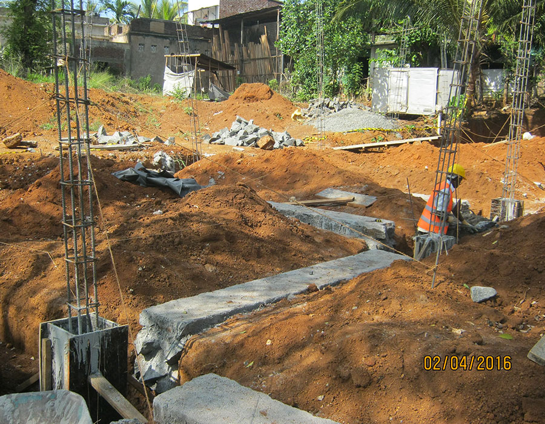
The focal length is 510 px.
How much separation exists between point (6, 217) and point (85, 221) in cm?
386

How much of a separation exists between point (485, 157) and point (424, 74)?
7234 mm

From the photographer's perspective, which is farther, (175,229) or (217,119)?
(217,119)

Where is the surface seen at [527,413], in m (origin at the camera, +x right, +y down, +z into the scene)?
(1.16, 0.92, 2.30)

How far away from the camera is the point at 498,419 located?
231 centimetres

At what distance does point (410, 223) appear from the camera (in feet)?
27.9

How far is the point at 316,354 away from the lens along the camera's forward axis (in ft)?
9.72

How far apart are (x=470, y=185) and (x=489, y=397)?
9.40m

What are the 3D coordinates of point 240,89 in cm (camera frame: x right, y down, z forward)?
(-142, -535, 2214)

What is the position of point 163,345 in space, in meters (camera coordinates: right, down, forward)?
(-0.77, 0.94, 3.56)

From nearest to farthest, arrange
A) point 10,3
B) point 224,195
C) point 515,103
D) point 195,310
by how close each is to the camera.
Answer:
1. point 195,310
2. point 224,195
3. point 515,103
4. point 10,3

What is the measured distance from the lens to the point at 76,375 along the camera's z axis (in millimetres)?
3238

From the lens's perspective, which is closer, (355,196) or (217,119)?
(355,196)

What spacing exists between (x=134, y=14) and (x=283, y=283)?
40.5 meters

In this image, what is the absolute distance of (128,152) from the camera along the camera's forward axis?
1273 cm

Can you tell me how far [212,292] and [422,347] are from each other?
1887 millimetres

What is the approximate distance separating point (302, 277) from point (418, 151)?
9863mm

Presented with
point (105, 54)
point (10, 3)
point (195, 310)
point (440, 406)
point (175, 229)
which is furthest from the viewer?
point (105, 54)

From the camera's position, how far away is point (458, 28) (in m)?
15.2

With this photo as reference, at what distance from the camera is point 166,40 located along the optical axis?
28.8m

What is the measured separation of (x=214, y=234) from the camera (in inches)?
220

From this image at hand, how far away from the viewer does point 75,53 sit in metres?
3.07

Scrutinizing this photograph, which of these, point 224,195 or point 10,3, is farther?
point 10,3
